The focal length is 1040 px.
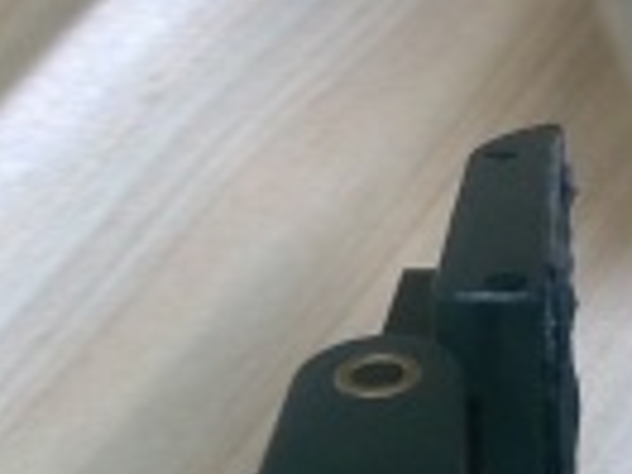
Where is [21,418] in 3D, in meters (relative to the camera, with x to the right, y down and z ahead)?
(-0.038, 0.025, 0.156)

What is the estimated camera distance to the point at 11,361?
0.158 m

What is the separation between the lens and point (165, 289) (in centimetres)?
15.9

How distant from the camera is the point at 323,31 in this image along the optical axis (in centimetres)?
16.6

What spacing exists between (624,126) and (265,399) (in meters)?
0.069

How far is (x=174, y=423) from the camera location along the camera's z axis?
15.5cm

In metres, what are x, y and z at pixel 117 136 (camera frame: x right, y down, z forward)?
(-0.027, -0.015, 0.164)

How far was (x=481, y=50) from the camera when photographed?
0.538ft

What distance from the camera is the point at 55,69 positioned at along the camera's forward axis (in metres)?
0.166

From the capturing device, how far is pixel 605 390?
152 mm

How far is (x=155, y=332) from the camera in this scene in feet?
0.517

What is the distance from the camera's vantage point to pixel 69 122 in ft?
0.540

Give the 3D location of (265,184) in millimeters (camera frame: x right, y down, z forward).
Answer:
(-6, -8, 161)
